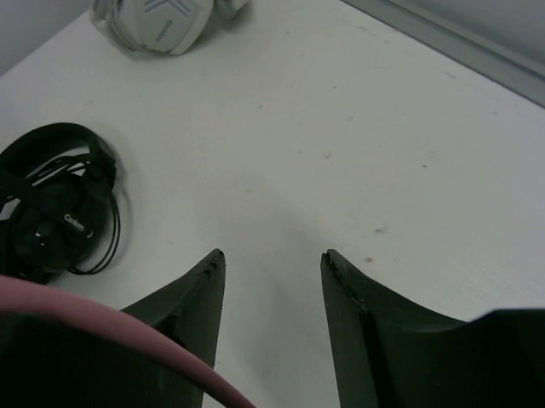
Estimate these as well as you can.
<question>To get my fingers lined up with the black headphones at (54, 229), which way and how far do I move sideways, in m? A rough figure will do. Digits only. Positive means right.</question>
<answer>-0.19</answer>
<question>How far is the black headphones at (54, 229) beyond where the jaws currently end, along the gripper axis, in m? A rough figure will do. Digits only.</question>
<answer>0.10</answer>
